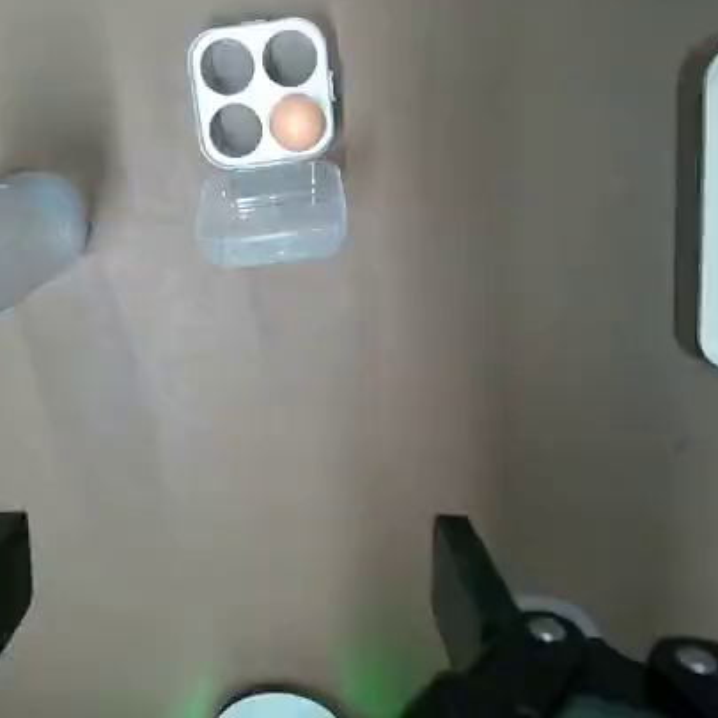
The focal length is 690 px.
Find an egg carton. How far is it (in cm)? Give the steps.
Pixel: (247, 66)
Edge pixels: (253, 21), (273, 163)
Apparent size = sqrt((273 - 253)**2 + (163 - 21)**2) = 143 px
Physical size ~ 10.3 cm
Depth = focal length * physical size / apparent size = 690 * 10.3 / 143 = 49.7 cm
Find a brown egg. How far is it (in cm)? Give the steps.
Pixel: (298, 119)
Edge pixels: (278, 141), (317, 102)
Apparent size = sqrt((317 - 278)**2 + (141 - 102)**2) = 55 px
Physical size ~ 4.0 cm
Depth = focal length * physical size / apparent size = 690 * 4.0 / 55 = 50.2 cm
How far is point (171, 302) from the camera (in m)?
0.587
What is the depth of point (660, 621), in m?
0.648
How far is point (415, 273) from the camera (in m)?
0.573
